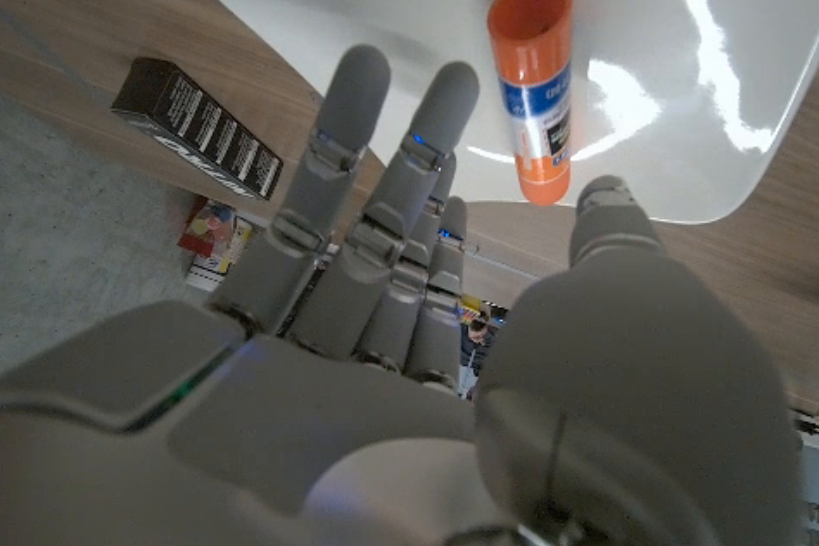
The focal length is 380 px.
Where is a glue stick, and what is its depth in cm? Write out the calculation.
Position in the image: (534, 82)
Edges: (502, 89), (569, 90)
Size in the image = √((569 − 502)² + (90 − 89)²) = 67 px
Physical size ≈ 2.4 cm
Depth = focal length × physical size ÷ size in the image = 380 × 2.4 ÷ 67 = 13.6 cm
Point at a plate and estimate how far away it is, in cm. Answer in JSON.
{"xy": [761, 111], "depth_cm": 13.6}
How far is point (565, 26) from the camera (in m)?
0.12
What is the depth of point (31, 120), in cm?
56.7
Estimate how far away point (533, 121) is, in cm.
14.7
